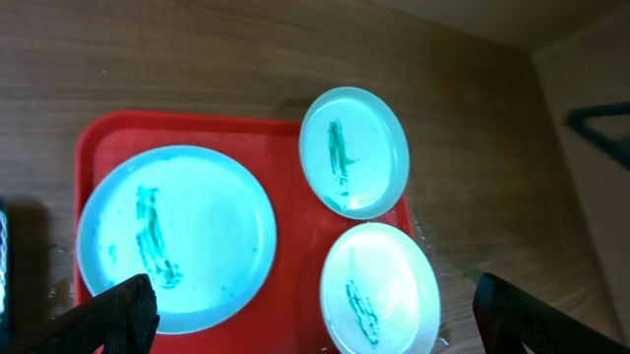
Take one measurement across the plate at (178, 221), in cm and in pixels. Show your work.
Physical size ~ 18.8 cm
Opposite edges: (97, 188), (262, 284)
Size in the image = sqrt((262 - 97)**2 + (284 - 188)**2) = 191 px
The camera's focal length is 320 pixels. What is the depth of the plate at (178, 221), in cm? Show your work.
Distance from the camera = focal length * physical size / size in the image = 320 * 18.8 / 191 = 31.5 cm
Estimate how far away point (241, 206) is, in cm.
36.9
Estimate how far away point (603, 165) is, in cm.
74.7
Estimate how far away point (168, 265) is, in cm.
32.0
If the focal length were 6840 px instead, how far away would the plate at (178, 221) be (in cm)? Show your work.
Distance from the camera = focal length * physical size / size in the image = 6840 * 18.8 / 191 = 673.3 cm
